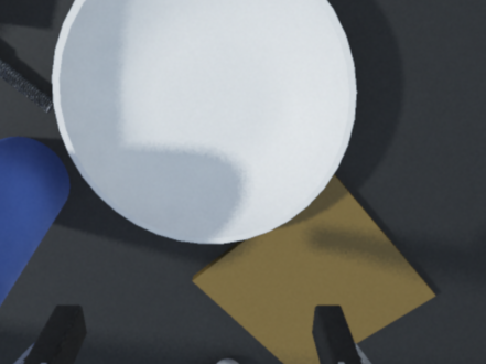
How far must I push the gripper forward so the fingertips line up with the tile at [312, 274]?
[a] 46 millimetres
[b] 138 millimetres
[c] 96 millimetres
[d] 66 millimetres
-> c
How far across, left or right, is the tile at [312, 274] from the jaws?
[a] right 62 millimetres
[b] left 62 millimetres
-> a
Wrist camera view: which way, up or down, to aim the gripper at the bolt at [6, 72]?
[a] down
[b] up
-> b
